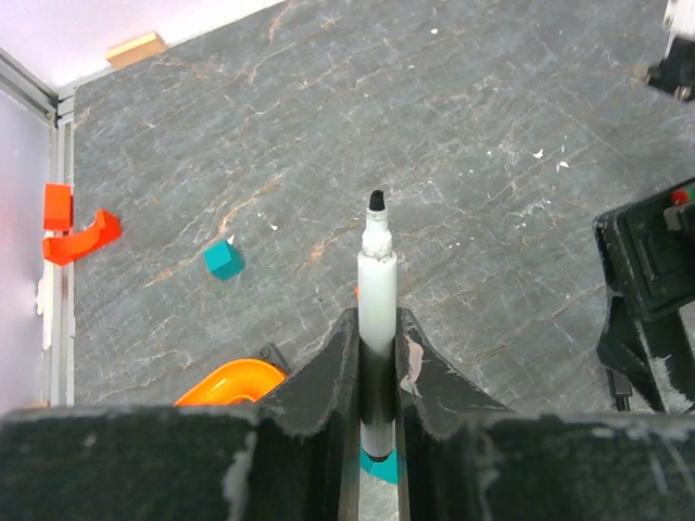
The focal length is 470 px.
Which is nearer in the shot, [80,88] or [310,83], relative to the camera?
[310,83]

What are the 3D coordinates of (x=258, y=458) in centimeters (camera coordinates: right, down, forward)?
(-0.6, 1.4, 3.4)

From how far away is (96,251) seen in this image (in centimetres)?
53.5

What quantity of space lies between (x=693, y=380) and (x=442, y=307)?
0.214m

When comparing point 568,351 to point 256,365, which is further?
point 256,365

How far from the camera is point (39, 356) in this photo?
0.550 meters

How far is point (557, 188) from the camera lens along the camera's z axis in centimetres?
41.1

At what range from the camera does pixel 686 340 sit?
200mm

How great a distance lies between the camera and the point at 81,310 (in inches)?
19.98

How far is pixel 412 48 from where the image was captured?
1.716ft

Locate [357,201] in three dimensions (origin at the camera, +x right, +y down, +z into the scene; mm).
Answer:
(11, -59, 466)

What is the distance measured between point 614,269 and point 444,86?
0.346 meters

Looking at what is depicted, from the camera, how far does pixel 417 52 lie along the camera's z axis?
20.38 inches

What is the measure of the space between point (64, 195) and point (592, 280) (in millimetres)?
578

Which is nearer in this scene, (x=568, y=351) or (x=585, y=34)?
(x=568, y=351)

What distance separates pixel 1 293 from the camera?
0.537 metres

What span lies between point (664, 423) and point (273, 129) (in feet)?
1.749

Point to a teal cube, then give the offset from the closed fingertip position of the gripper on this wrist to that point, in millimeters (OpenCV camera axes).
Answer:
(224, 261), offset (-125, -19, 304)

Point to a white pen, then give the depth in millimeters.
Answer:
(378,284), 113 millimeters
